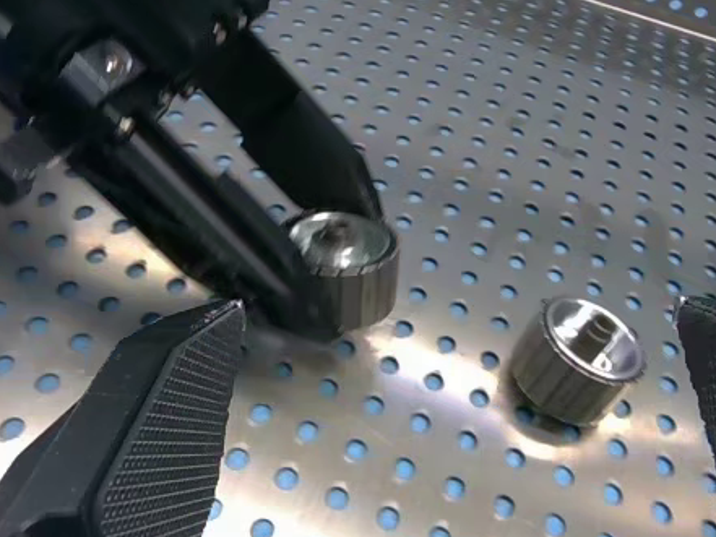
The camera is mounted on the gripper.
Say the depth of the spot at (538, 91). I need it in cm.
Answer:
It's 33.0 cm away.
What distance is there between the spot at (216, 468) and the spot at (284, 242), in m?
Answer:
Close to 0.086 m.
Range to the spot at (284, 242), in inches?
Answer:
That's 6.7 in.
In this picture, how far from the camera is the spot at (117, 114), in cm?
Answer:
13.6 cm, roughly.
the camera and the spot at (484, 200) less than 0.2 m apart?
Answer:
No
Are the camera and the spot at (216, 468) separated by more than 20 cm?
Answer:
No
